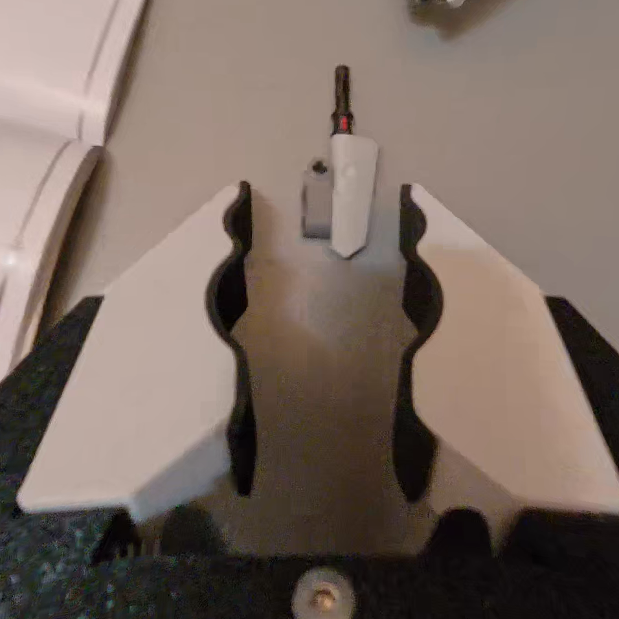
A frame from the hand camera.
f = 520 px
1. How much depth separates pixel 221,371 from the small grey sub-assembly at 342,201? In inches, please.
approximately 2.9 in
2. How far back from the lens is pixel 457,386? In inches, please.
approximately 3.1 in
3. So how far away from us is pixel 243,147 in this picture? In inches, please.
approximately 6.1 in
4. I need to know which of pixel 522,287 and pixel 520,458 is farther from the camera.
pixel 522,287
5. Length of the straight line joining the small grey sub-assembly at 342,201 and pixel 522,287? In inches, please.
approximately 2.8 in
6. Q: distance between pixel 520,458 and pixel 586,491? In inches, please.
approximately 0.3 in
